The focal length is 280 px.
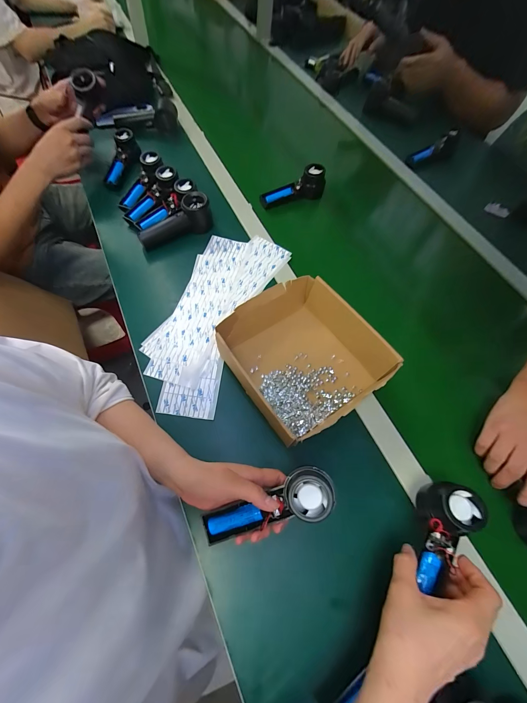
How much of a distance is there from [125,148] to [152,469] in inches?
30.16

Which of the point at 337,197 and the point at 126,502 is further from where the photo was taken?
the point at 337,197

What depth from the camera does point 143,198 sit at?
2.053 ft

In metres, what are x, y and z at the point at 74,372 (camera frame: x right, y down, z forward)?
(-0.257, 0.030, 0.354)

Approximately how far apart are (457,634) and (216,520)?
24.4 centimetres

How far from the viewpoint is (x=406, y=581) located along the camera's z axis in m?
0.281

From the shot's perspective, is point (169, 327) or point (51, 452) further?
point (169, 327)

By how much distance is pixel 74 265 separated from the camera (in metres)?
0.787

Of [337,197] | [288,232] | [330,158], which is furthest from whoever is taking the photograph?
[337,197]

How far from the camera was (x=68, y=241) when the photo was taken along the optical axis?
817mm

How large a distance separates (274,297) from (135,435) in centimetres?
31.3

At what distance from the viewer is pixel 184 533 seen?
0.376 m

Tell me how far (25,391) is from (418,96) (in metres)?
1.274

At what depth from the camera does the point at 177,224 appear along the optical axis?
0.599 metres

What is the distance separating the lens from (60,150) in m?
0.590

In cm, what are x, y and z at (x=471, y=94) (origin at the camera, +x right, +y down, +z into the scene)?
(61.5, -76.3, 96.2)

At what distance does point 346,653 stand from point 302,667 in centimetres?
5.3

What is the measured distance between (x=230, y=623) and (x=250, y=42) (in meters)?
1.940

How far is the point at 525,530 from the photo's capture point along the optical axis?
39.6 cm

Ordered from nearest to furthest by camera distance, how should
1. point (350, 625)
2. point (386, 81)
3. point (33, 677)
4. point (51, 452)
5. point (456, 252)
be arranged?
point (33, 677) < point (51, 452) < point (350, 625) < point (386, 81) < point (456, 252)

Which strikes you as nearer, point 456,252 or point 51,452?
point 51,452

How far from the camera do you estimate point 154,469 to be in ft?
1.088

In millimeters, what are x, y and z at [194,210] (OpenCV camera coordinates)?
(-149, -287, 595)
